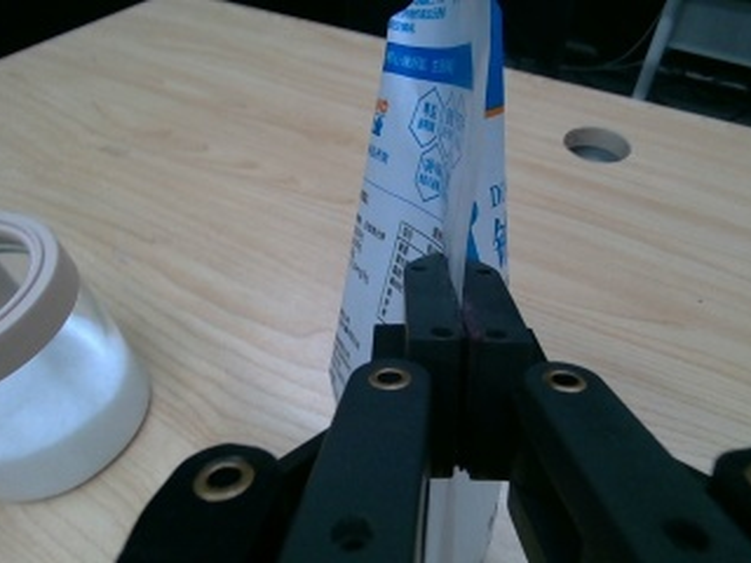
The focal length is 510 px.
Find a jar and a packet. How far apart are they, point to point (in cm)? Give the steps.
Jar: pixel (31, 385), depth ≈ 17.2 cm
Packet: pixel (432, 207), depth ≈ 12.8 cm
Difference in the image plane ≈ 14.4 cm
Depth difference = 17.2 - 12.8 = 4.4 cm
Distance = √(difference in the image plane² + depth difference²) = √(14.4² + 4.4²) = 15.1 cm
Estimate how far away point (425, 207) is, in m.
0.13
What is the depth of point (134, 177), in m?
0.36
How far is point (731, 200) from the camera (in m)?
0.34
